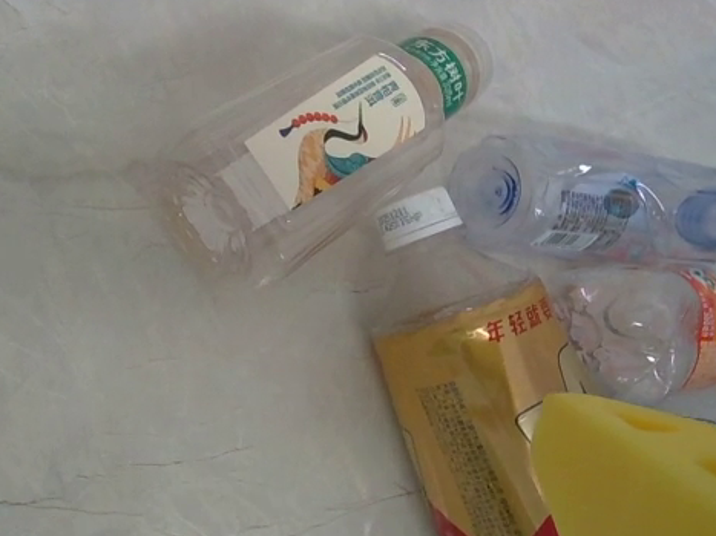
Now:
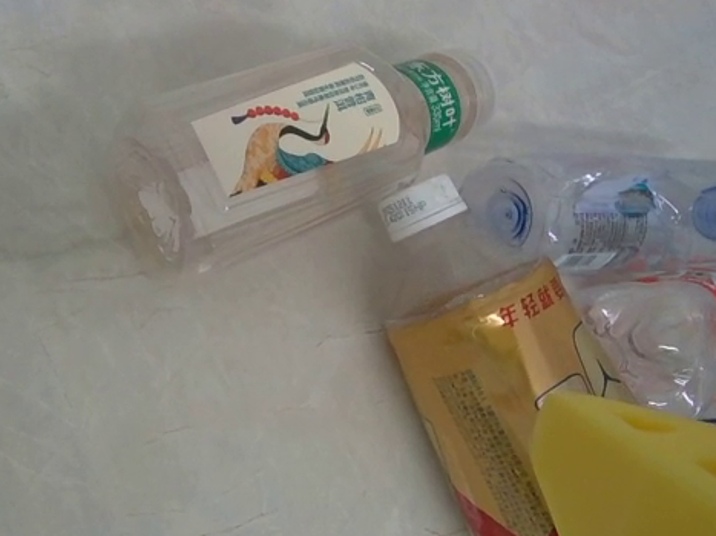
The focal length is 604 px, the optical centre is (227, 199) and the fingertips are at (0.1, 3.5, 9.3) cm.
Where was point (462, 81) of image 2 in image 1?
[463, 52]
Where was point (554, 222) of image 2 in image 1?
[541, 198]
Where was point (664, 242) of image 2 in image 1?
[646, 235]
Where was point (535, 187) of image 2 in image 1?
[527, 165]
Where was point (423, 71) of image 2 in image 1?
[429, 49]
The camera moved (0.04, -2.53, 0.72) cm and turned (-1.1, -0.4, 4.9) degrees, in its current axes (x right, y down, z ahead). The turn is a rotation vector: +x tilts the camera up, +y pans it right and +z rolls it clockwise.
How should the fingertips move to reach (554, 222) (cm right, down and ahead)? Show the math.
In image 1: (541, 198)
Lens distortion: small
With the camera's turn undone = (541, 198) rotated by (1.1, 0.4, -4.9) degrees = (545, 159)
Parallax in y = 159 − 222 = -63 px
Pixels from centre = 159 − 199 = -40 px
Depth = (focal length × move down − pixels from centre × move ahead) / parallax = (604 × (-2.53) − (-40) × 0.72) / (-63) = (-1528.12 − (-28.8)) / (-63) = -1499.32 / (-63) = 23.8 cm
Right of the camera = (x − centre x) × depth / focal length = (554 − 227) × 23.8 / 604 = 12.9 cm
Down from the camera = (y − centre y) × depth / focal length = (222 − 199) × 23.8 / 604 = 0.9 cm
Offset = (right, down, depth) − fingertips = (12.9, 0.9, 23.8) − (0.1, 3.5, 9.3) = (12.8, -2.6, 14.5) cm
Between the fingers? no
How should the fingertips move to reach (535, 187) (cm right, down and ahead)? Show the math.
In image 1: (527, 165)
Lens distortion: small
With the camera's turn undone = (527, 165) rotated by (1.1, 0.4, -4.9) degrees = (528, 127)
Parallax in y = 127 − 187 = -60 px
Pixels from centre = 127 − 199 = -72 px
Depth = (focal length × move down − pixels from centre × move ahead) / parallax = (604 × (-2.53) − (-72) × 0.72) / (-60) = (-1528.12 − (-51.84)) / (-60) = -1476.28 / (-60) = 24.6 cm
Right of the camera = (x − centre x) × depth / focal length = (535 − 227) × 24.6 / 604 = 12.5 cm
Down from the camera = (y − centre y) × depth / focal length = (187 − 199) × 24.6 / 604 = -0.5 cm
Offset = (right, down, depth) − fingertips = (12.5, -0.5, 24.6) − (0.1, 3.5, 9.3) = (12.4, -4.0, 15.3) cm
Between the fingers? no
